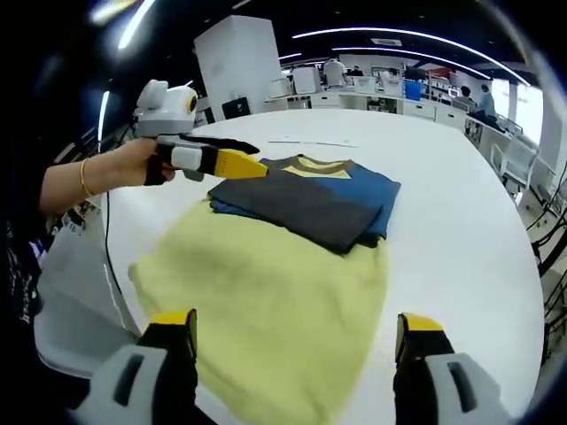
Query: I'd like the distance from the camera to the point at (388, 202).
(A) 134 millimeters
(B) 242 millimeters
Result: B
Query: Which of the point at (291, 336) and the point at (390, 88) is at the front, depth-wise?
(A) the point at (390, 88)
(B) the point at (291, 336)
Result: B
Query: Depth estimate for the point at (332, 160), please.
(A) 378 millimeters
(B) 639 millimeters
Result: A
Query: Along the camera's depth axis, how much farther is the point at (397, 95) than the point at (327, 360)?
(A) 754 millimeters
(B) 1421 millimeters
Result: B
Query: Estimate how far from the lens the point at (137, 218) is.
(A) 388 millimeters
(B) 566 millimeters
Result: A
